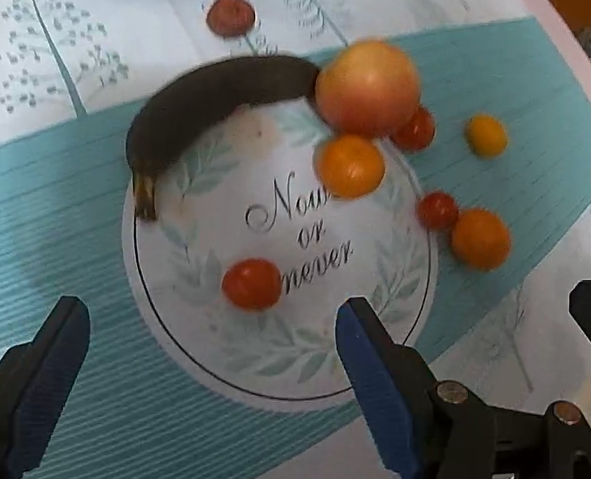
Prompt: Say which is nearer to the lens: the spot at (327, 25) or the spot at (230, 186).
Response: spot at (230, 186)

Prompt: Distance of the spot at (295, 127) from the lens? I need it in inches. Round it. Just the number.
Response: 11

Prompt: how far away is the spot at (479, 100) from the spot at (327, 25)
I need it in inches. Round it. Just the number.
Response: 6

